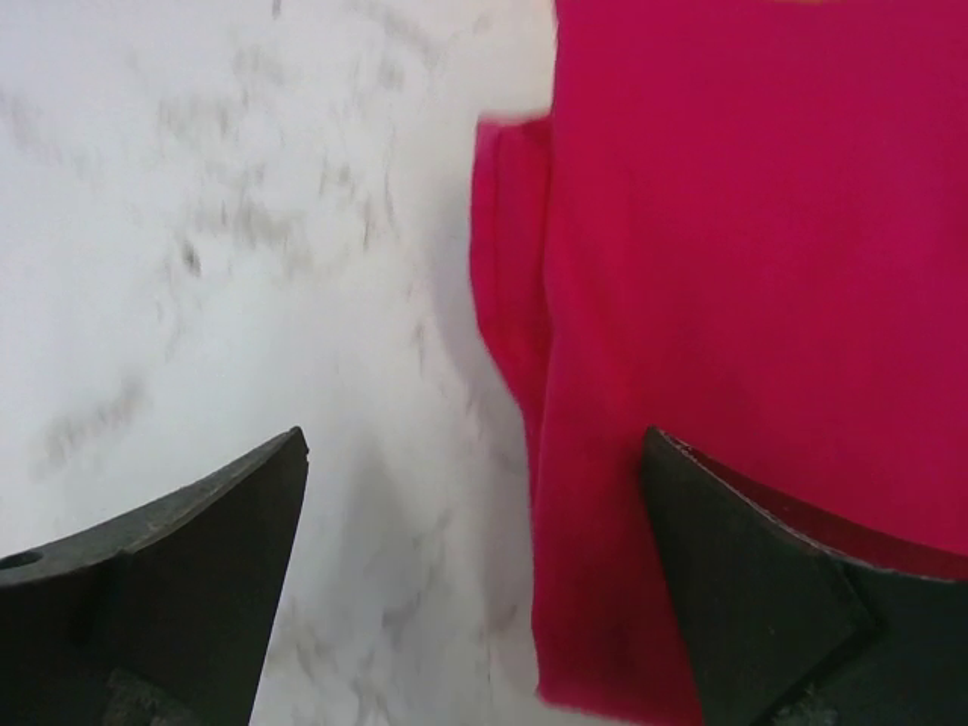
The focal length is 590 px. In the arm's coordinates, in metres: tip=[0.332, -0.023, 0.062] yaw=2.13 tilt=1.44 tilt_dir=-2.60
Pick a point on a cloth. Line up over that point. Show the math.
Cloth: at (720, 242)
Spot straight below the gripper: (456, 510)
Gap right in the image ~ 0.062 m
Gap up in the image ~ 0.048 m
Image right, in the arm's axes = (cos(yaw), sin(yaw)) = (cos(2.13), sin(2.13)) = (-0.531, 0.848)
Image up, in the arm's axes = (-sin(yaw), cos(yaw)) = (-0.848, -0.531)
Move = gap right * image right + gap up * image up = 0.062 * (-0.531, 0.848) + 0.048 * (-0.848, -0.531) = (-0.074, 0.027) m
New position = tip + move = (0.332, -0.023) + (-0.074, 0.027) = (0.258, 0.004) m
Distance to move = sqrt((-0.074)**2 + 0.027**2) = 0.079 m
Lined up to begin with (within 0.02 m)? 0.079 >= 0.02, so no
